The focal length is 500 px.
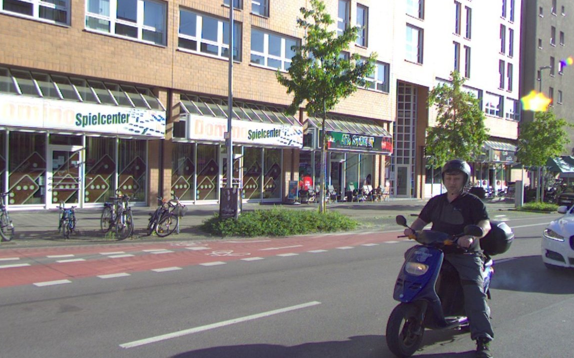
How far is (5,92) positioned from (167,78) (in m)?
6.21

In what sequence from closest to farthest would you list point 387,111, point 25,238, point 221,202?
point 25,238
point 221,202
point 387,111

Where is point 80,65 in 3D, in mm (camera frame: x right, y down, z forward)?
(-7178, -3808, 16609)

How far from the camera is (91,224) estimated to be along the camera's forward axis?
13863mm

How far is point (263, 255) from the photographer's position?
32.7 ft

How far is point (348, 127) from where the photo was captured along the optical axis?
26881mm

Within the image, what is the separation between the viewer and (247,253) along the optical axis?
1030cm

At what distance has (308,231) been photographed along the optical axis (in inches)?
596

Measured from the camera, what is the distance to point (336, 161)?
3165cm

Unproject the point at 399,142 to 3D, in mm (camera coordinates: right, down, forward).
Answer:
(7730, -2446, 35596)

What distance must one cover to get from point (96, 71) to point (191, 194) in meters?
6.66

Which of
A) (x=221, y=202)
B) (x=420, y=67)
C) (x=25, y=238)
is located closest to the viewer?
(x=25, y=238)

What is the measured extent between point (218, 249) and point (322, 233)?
4486mm

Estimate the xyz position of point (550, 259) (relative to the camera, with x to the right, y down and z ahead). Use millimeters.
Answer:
(4528, 1347, 9126)

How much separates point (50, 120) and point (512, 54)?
126 ft

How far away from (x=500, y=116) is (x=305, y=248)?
114 ft

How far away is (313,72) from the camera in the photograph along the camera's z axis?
15.2 m

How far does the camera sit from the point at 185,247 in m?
10.9

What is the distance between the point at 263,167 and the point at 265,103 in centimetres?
295

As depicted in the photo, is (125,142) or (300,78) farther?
(125,142)

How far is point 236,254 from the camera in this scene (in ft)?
33.0

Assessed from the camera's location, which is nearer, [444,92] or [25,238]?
[25,238]

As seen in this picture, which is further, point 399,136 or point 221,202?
point 399,136
